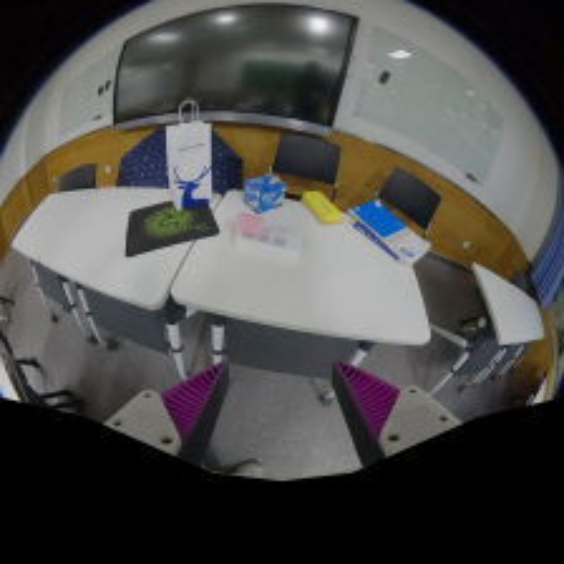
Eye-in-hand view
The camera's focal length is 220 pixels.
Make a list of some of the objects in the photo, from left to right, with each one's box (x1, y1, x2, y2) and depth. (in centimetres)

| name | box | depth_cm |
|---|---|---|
| black mouse pad | [126, 201, 219, 257] | 58.3 |
| white paper bag | [166, 121, 212, 209] | 50.2 |
| white power strip | [234, 232, 302, 259] | 58.5 |
| pink sticky note pad | [237, 214, 262, 234] | 54.5 |
| blue patterned box | [244, 174, 287, 214] | 65.1 |
| black chair | [269, 133, 340, 201] | 129.4 |
| yellow box | [302, 191, 342, 224] | 73.8 |
| black chair | [378, 169, 441, 234] | 130.4 |

